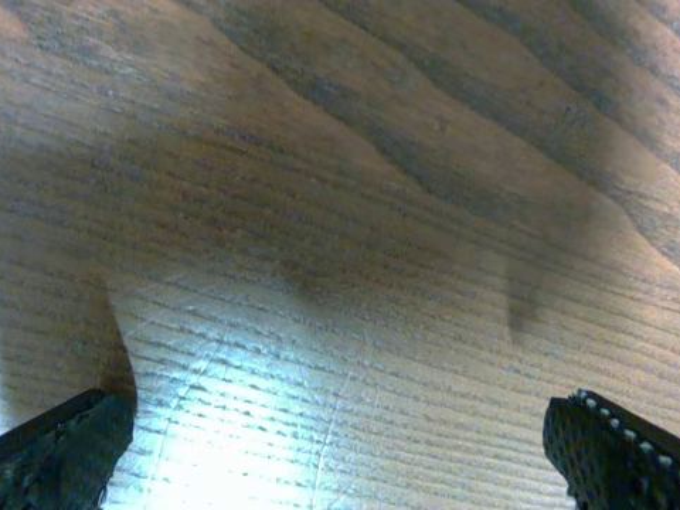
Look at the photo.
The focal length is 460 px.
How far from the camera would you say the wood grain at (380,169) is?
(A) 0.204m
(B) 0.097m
B

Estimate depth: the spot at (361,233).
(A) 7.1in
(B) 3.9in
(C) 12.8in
B

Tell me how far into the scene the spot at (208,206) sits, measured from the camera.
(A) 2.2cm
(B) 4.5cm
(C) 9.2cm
C

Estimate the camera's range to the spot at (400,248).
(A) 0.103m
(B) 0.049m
A

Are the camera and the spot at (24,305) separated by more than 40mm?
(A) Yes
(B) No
A

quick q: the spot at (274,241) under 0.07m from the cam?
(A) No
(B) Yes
A

